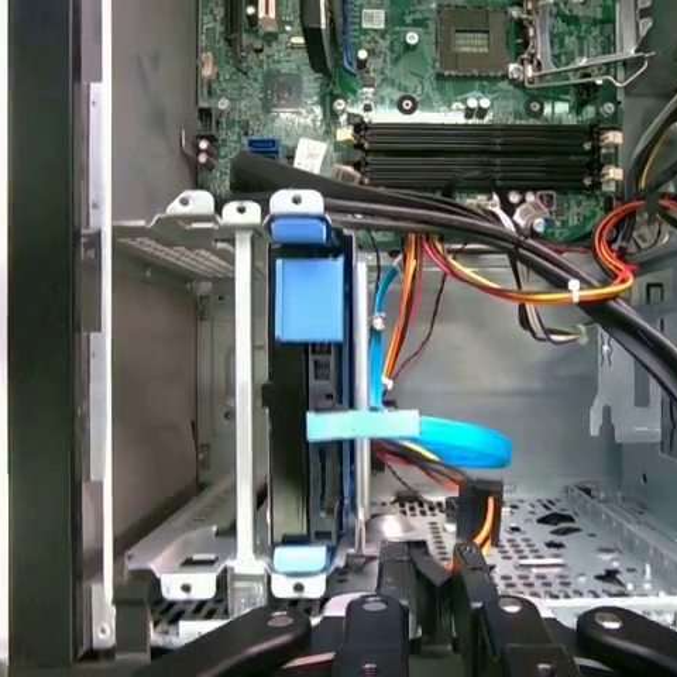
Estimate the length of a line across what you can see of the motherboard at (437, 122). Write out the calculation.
Actual span ≈ 24.2 cm
Opposite edges: (199, 122), (617, 122)
Span in the image = 617 - 199 = 418 px
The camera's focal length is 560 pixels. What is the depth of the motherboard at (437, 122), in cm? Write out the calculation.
Depth = focal length × actual span / span in the image = 560 × 24.2 / 418 = 32.4 cm
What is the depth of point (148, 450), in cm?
24.9
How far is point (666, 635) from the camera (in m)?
0.104
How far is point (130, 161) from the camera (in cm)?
23.7
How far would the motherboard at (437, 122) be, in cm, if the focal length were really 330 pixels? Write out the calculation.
Depth = focal length × actual span / span in the image = 330 × 24.2 / 418 = 19.1 cm
